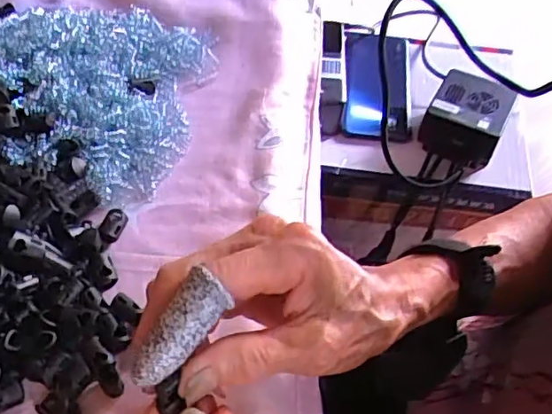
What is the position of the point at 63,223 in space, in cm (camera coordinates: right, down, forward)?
(-13.0, 1.0, 34.6)

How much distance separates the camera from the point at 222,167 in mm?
390

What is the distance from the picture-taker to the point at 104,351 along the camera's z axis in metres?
0.307

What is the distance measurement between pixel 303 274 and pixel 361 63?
1.573 feet

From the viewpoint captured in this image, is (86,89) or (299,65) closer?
(86,89)

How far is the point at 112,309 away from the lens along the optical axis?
1.045ft

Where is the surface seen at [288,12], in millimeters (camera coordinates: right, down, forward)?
(10, -163, 492)

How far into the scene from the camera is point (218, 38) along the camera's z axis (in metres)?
0.466

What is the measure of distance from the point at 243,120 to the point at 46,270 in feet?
0.567

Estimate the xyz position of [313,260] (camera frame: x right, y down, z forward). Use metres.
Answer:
(0.016, 0.022, 0.245)

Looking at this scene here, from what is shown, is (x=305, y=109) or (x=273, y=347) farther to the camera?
(x=305, y=109)

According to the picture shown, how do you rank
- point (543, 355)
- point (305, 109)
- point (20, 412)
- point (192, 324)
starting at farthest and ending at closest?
point (305, 109) > point (543, 355) > point (20, 412) > point (192, 324)

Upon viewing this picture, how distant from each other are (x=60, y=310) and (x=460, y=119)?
43.0 cm

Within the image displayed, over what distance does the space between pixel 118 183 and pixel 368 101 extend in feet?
1.147

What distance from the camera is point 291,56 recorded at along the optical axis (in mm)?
466

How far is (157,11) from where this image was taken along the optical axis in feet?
1.555

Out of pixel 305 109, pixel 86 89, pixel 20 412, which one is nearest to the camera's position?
pixel 20 412

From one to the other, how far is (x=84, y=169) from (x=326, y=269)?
0.638 feet

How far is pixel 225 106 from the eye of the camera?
1.398 feet

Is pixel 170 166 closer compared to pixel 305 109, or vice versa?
pixel 170 166

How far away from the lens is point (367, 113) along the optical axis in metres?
0.614

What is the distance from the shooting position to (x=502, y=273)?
374 millimetres

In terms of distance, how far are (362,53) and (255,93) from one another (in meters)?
0.301
